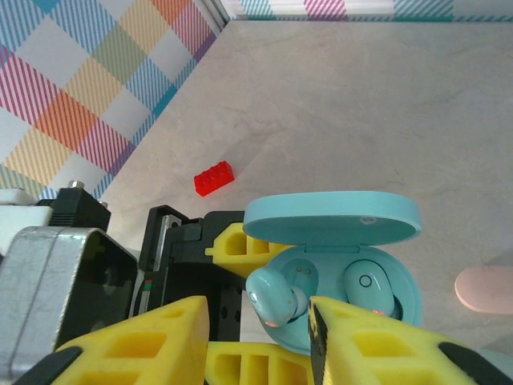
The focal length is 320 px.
Operator: Quick one, camera's view: which side of the small red plastic toy brick at [213, 178] is farther from the gripper, left or right?
Robot: Left.
Operator: Would the part of the pale pink oval case at [485, 289] survive a crop that discards the left half of the image?
Robot: Yes.
